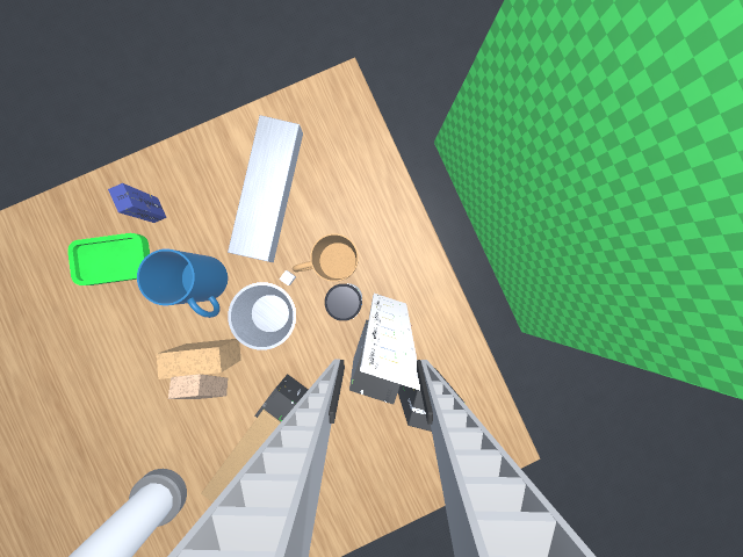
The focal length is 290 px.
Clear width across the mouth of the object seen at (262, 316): 10.4cm
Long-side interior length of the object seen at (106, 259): 11.1cm
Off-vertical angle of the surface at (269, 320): 90°
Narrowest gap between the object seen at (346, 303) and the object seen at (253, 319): 6.1cm
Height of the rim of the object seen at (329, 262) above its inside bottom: 6.6cm
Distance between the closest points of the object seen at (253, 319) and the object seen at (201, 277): 1.7cm
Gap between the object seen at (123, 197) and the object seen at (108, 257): 3.0cm
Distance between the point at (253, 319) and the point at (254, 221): 17.7cm
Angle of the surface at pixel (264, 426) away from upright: 70°
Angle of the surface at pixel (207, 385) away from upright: 0°
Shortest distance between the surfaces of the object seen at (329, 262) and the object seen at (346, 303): 0.6cm
